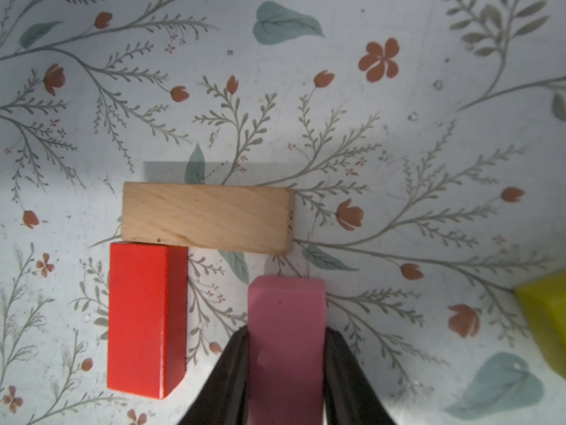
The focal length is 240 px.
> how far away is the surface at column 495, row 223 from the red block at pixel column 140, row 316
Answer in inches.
That's roughly 5.7 inches.
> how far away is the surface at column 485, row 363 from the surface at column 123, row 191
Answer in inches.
That's roughly 6.2 inches.
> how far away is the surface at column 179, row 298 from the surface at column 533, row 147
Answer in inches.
That's roughly 6.0 inches.
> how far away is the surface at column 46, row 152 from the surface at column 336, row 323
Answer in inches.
That's roughly 6.9 inches.
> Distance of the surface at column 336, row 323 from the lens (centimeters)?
I'd estimate 9.9 centimeters.
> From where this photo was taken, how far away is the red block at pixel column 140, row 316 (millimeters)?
Maybe 103 millimeters.
